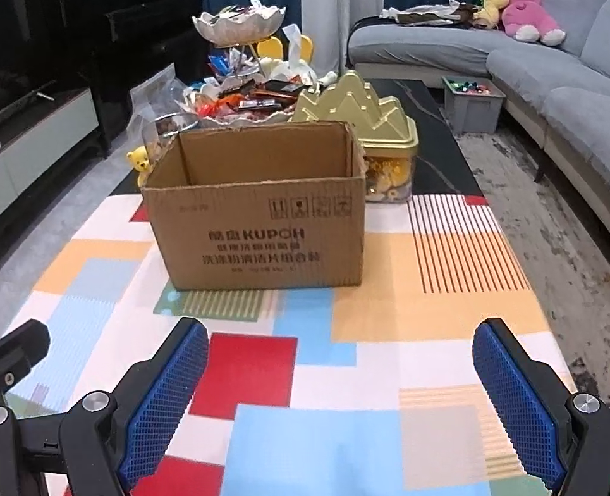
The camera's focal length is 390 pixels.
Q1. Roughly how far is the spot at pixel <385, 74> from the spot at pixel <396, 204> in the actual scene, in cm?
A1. 156.2 cm.

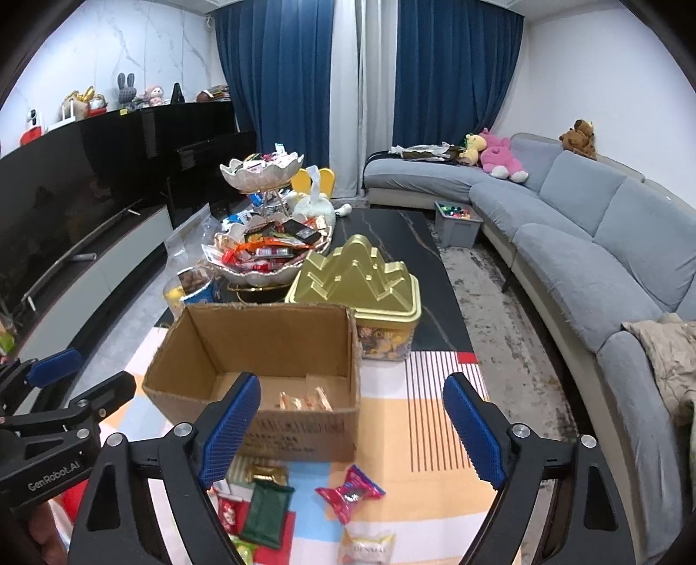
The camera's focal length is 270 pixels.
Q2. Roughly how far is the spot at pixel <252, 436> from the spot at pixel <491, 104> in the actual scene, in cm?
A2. 291.7 cm.

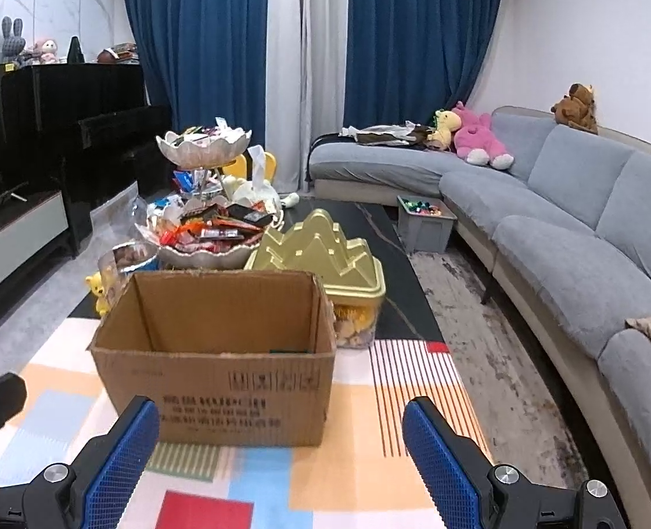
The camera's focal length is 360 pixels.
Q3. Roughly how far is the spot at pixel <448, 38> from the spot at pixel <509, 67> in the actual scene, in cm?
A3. 56.9 cm.

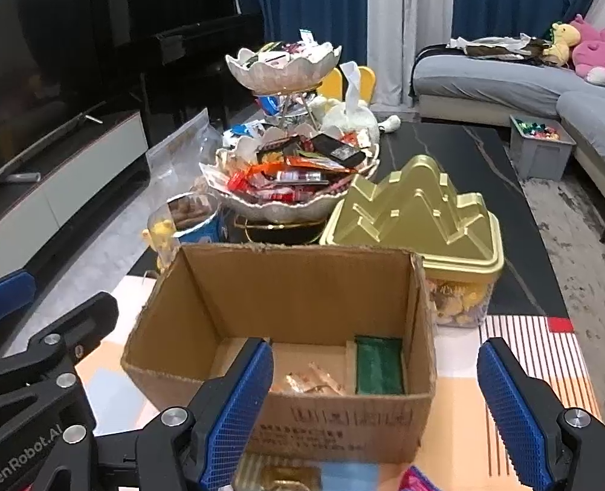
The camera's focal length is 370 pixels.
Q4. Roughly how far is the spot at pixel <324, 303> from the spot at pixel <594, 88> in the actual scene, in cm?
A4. 193.4 cm.

